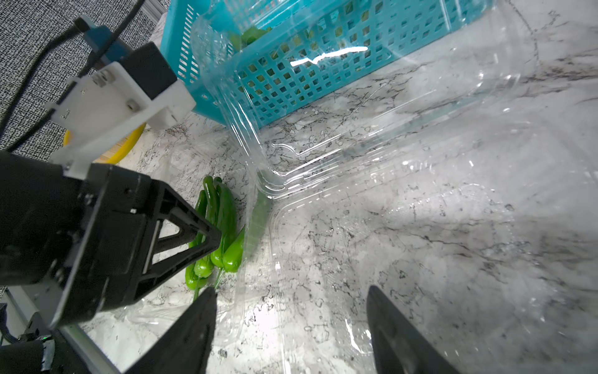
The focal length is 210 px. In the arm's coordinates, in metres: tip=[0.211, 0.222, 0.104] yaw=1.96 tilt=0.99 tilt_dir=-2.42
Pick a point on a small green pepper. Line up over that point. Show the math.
Small green pepper: at (233, 255)
Where the gripper would land: (343, 297)
Gap right in the picture ≈ -0.094 m
Gap up in the picture ≈ 0.031 m
Picture right, in the arm's axes = (cos(yaw), sin(yaw)) = (cos(1.96), sin(1.96)) = (-0.379, 0.925)
Picture up, in the arm's axes = (-sin(yaw), cos(yaw)) = (-0.925, -0.379)
Move = gap right * picture right + gap up * picture up = -0.094 * (-0.379, 0.925) + 0.031 * (-0.925, -0.379) = (0.007, -0.099) m
New position = tip + move = (0.211, 0.222) + (0.007, -0.099) = (0.218, 0.123) m
Length of the move = sqrt(0.007^2 + (-0.099)^2) = 0.099 m
Already lined up (within 0.02 m)? 0.099 >= 0.02, so no
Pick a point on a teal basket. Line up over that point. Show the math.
Teal basket: at (389, 27)
Where the gripper would land: (343, 297)
Gap right in the picture ≈ 0.075 m
Gap up in the picture ≈ 0.204 m
Picture right, in the arm's axes = (cos(yaw), sin(yaw)) = (cos(1.96), sin(1.96)) = (-0.379, 0.925)
Picture up, in the arm's axes = (-sin(yaw), cos(yaw)) = (-0.925, -0.379)
Move = gap right * picture right + gap up * picture up = 0.075 * (-0.379, 0.925) + 0.204 * (-0.925, -0.379) = (-0.217, -0.008) m
New position = tip + move = (0.211, 0.222) + (-0.217, -0.008) = (-0.006, 0.214) m
Length of the move = sqrt((-0.217)^2 + (-0.008)^2) = 0.217 m
Already lined up (within 0.02 m)? 0.217 >= 0.02, so no
